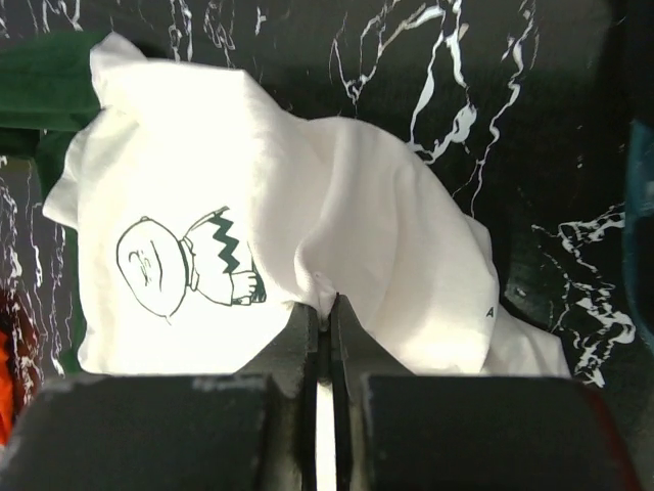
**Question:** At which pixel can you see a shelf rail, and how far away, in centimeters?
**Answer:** no shelf rail in view

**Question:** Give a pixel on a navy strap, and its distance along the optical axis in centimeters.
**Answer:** can't see any navy strap

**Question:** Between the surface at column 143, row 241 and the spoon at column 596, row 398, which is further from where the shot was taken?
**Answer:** not visible

